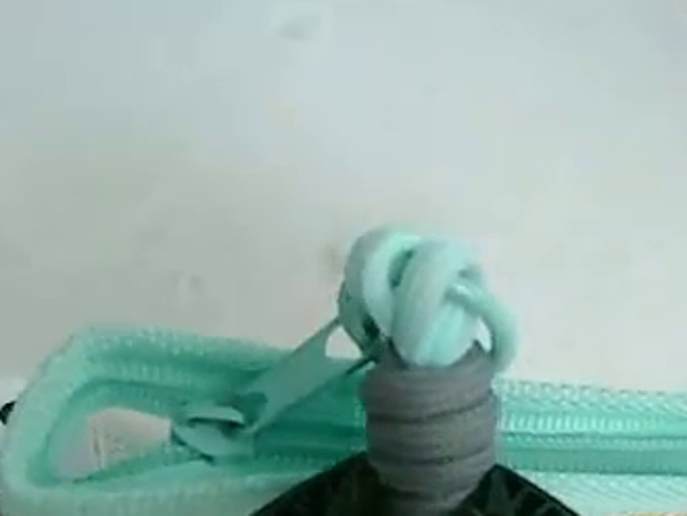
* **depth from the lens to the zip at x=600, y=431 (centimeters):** 15.4
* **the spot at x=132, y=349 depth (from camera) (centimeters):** 15.7
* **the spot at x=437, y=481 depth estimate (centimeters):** 12.3
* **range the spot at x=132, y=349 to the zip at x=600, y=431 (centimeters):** 7.8
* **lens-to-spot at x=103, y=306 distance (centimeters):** 39.8
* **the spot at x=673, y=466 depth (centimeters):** 15.5
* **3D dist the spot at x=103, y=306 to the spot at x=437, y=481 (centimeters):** 29.6
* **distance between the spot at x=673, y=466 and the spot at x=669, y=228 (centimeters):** 31.1
